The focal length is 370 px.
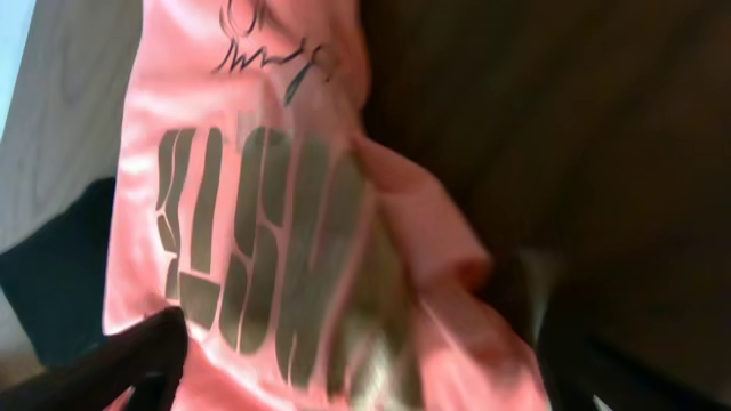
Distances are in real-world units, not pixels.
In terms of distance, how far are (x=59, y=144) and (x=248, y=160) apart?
0.261m

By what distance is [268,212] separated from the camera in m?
0.098

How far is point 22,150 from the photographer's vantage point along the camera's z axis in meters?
0.326

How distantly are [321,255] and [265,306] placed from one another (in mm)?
22

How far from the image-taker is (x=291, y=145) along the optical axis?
0.096 m

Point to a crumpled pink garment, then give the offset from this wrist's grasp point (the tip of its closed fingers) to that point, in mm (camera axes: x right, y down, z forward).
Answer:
(264, 230), offset (-26, -28, 3)

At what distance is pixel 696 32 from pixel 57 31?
0.337 m

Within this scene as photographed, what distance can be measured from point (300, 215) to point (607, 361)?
2.83 inches

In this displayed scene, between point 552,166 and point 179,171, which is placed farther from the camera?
point 179,171

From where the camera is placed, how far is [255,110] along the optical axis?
4.04 inches

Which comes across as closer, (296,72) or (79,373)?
(79,373)

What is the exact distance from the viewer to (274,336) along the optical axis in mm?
96

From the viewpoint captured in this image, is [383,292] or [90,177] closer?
[383,292]

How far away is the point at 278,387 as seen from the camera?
3.74 inches

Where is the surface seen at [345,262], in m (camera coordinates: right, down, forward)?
(-0.004, 0.014, 0.087)

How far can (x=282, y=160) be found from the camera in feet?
0.316

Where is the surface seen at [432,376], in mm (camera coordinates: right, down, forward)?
(15, 37, 80)

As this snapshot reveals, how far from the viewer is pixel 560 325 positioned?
0.285ft
